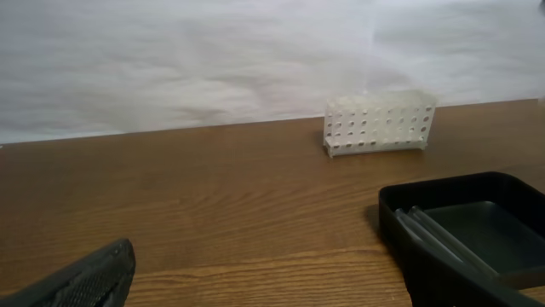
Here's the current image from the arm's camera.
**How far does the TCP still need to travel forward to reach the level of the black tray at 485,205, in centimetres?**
24.1 centimetres

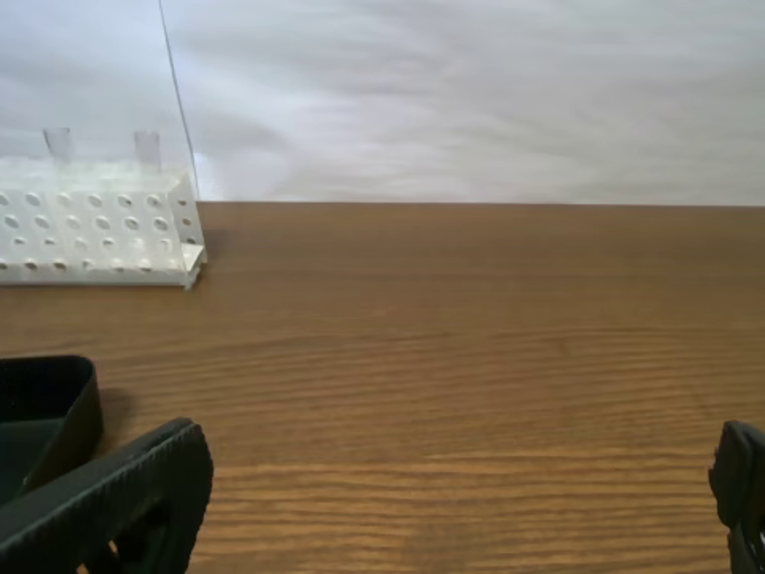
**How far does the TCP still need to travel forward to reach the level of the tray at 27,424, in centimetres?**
16.1 centimetres

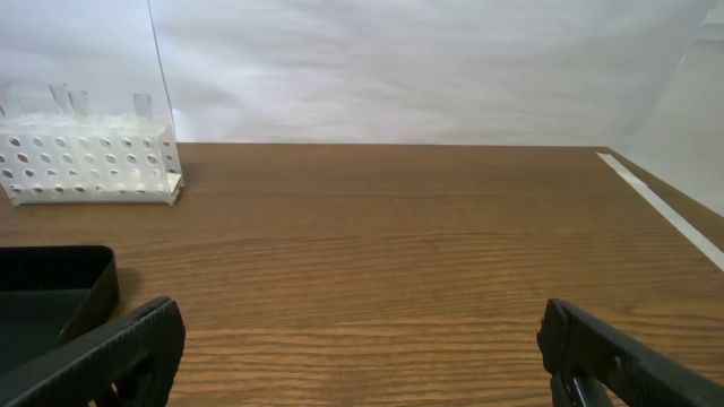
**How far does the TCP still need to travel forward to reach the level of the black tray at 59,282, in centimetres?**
17.2 centimetres

